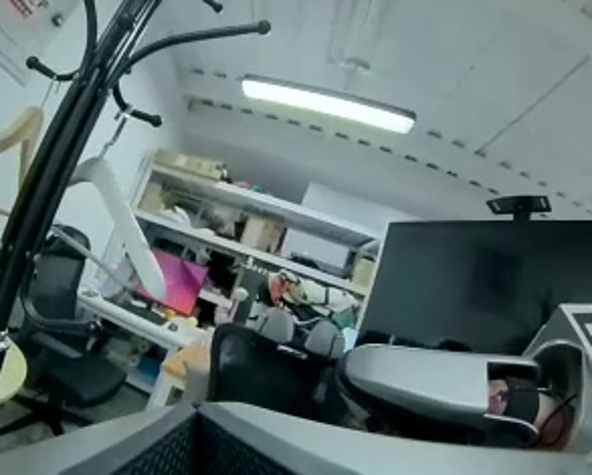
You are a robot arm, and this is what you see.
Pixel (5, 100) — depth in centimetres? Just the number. 70
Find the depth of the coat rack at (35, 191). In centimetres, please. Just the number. 27
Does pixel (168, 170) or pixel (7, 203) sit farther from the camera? pixel (168, 170)
